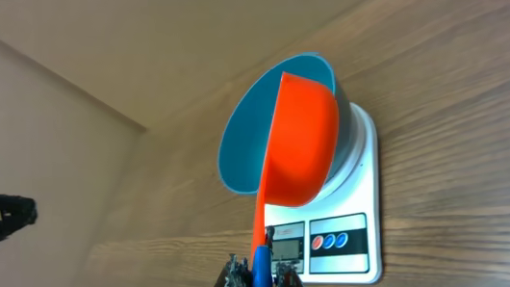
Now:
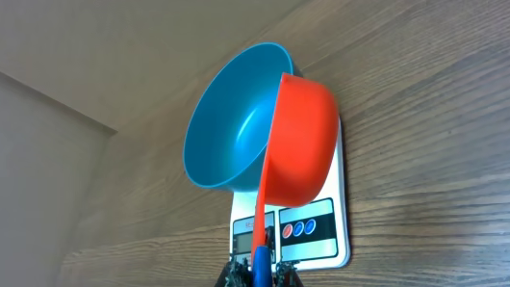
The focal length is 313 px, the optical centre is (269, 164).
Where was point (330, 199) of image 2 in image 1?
[363, 214]
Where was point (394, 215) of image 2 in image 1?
[429, 235]
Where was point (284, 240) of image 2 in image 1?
[313, 251]
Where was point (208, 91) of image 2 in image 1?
[245, 99]
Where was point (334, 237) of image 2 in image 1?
[366, 253]
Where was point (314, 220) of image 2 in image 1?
[346, 233]
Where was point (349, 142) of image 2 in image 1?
[385, 157]
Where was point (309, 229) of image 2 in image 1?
[340, 243]
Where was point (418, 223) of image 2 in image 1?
[456, 246]
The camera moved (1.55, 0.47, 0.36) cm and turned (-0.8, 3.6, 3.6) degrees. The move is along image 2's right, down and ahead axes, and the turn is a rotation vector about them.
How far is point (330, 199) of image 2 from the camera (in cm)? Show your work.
Same point in image 1: (363, 214)
Lens distortion: small
With the camera's turn undone = (363, 214) rotated by (0.8, -3.6, -3.6) degrees = (345, 203)
Shift in x = 345 − 330 = 15 px
Pixels from centre = 345 − 269 = 76 px
Depth = (focal length × move right − pixels from centre × move ahead) / shift = (313 × 1.55 − 76 × 0.36) / 15 = (485.15 − 27.36) / 15 = 457.79 / 15 = 30.5 cm
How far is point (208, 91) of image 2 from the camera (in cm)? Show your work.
Same point in image 1: (245, 99)
Lens distortion: small
With the camera's turn undone = (245, 99) rotated by (0.8, -3.6, -3.6) degrees = (221, 96)
Shift in x = 221 − 208 = 13 px
Pixels from centre = 221 − 269 = -48 px
Depth = (focal length × move right − pixels from centre × move ahead) / shift = (313 × 1.55 − (-48) × 0.36) / 13 = (485.15 − (-17.28)) / 13 = 502.43 / 13 = 38.6 cm
